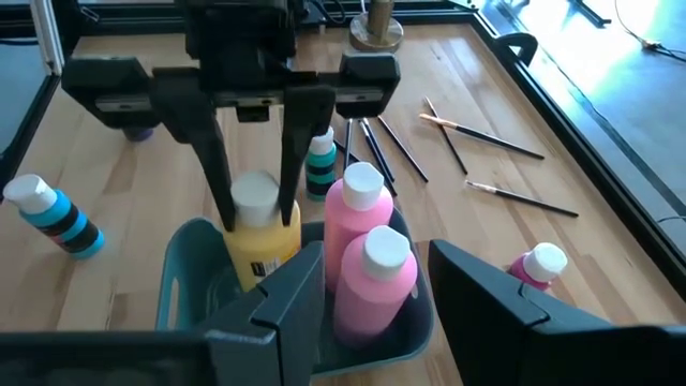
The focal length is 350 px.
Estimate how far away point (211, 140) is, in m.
0.190
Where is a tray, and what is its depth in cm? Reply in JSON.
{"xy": [198, 272], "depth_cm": 32.2}
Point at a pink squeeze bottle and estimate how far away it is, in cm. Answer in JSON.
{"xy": [539, 266], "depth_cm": 28.0}
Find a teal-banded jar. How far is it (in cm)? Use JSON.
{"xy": [319, 161], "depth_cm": 36.3}
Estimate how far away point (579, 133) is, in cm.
50.0
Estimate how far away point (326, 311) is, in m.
0.334
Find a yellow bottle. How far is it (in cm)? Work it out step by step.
Position in the image: (263, 242)
Edges: (225, 239), (299, 213)
Size in pixels = √((299 - 225)² + (239 - 213)²) = 78 px
Physical size ≈ 4.6 cm
Distance = focal length · physical size / size in pixels = 350 · 4.6 / 78 = 20.6 cm
